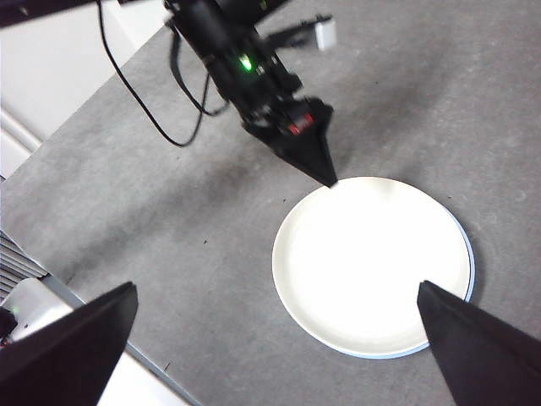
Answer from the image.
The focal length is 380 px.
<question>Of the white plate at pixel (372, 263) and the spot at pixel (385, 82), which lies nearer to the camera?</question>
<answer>the white plate at pixel (372, 263)</answer>
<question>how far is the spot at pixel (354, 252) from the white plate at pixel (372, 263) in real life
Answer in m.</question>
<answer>0.023 m</answer>
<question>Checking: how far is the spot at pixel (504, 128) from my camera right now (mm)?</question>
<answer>468 mm</answer>
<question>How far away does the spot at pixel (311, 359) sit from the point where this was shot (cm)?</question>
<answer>39.3 cm</answer>
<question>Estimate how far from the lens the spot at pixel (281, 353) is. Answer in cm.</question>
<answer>40.4 cm</answer>
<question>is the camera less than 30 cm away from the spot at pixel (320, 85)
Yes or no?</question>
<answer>no</answer>
